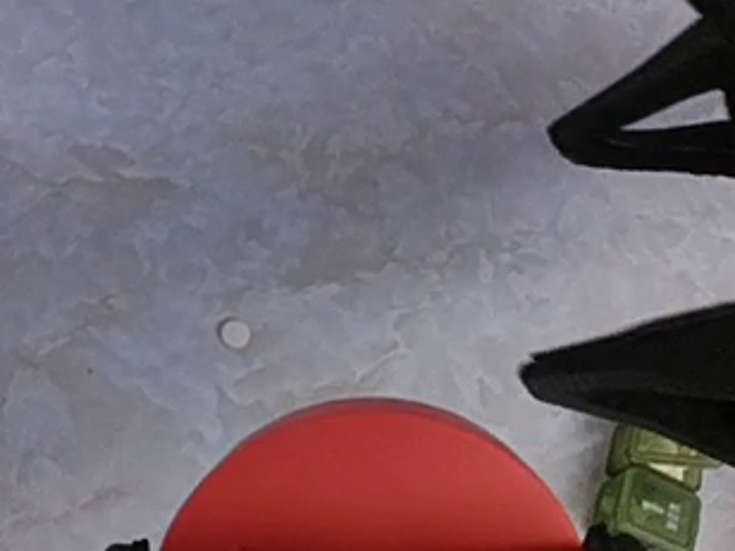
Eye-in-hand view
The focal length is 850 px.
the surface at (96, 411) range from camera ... 29.9 centimetres.
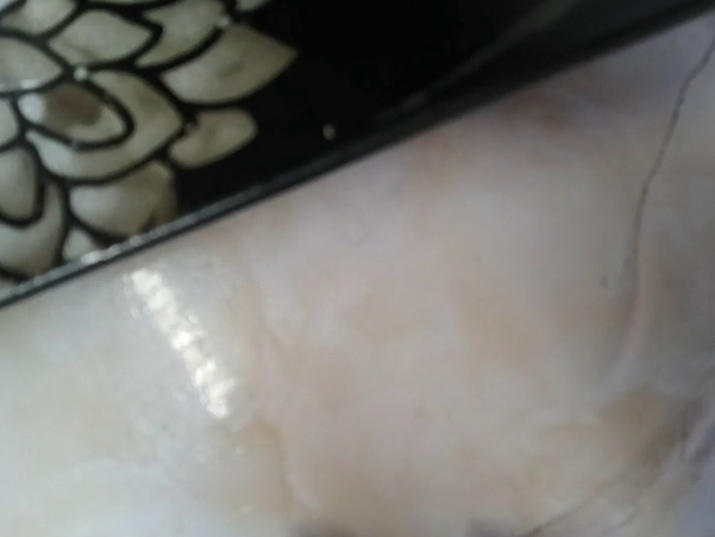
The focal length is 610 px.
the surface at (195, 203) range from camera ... 8.2 centimetres.
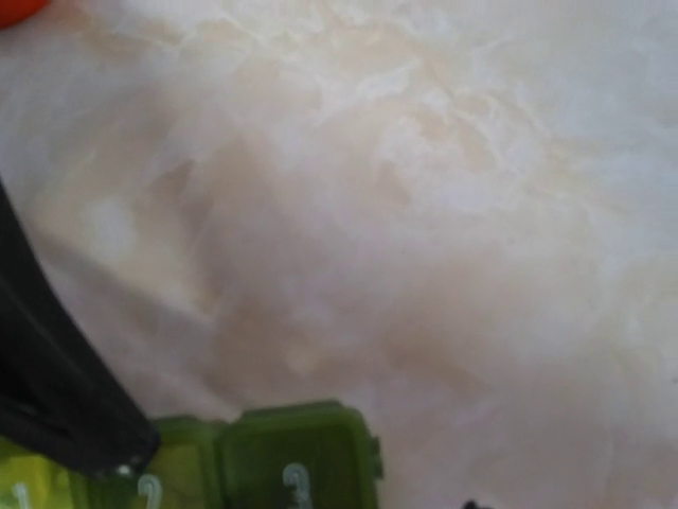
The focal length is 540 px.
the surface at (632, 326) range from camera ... 11.7 centimetres.
